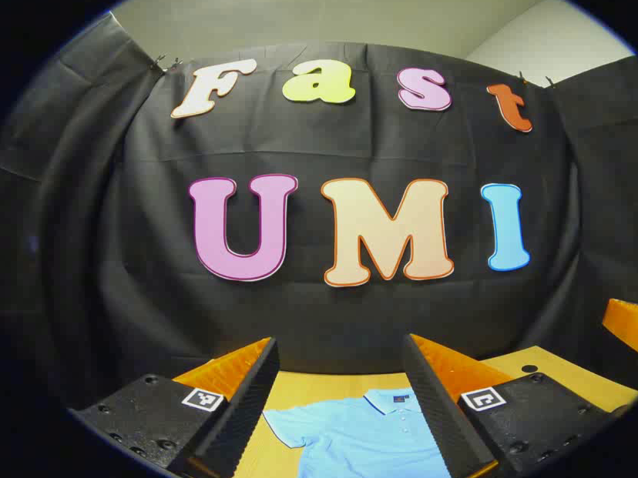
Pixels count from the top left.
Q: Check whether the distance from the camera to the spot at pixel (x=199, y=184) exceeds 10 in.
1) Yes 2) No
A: 1) Yes
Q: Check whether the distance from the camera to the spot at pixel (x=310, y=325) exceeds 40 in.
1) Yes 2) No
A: 2) No
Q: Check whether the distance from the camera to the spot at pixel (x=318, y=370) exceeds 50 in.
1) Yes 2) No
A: 2) No
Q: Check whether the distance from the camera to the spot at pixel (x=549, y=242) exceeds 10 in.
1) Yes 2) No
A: 1) Yes
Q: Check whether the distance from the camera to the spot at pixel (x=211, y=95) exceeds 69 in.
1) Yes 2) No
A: 2) No
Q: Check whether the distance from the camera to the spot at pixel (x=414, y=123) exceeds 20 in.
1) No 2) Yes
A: 2) Yes
